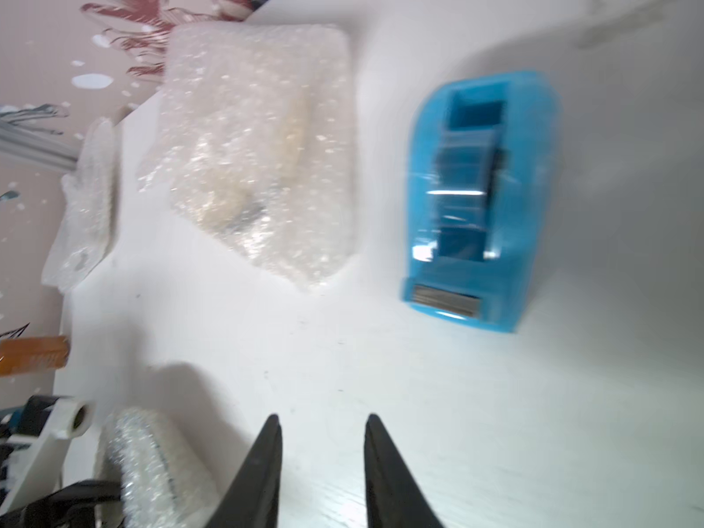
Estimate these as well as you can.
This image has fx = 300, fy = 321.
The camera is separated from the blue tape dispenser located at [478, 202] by 12.0 centimetres.
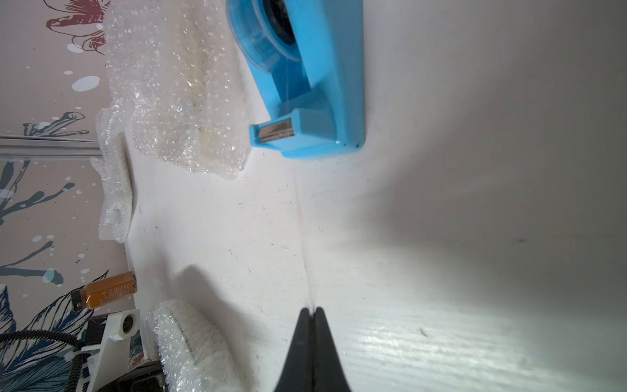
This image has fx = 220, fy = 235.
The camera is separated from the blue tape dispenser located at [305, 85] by 10.9 centimetres.
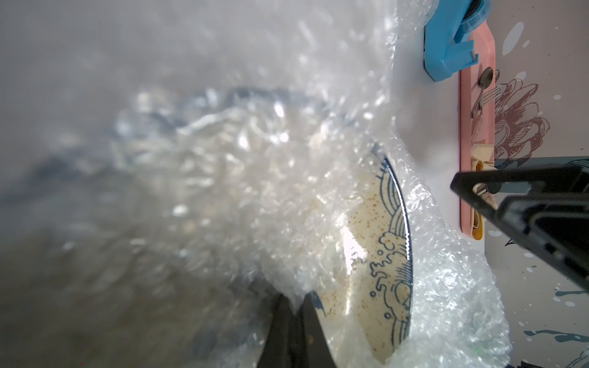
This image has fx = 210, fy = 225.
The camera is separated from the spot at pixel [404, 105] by 21.0 centimetres.
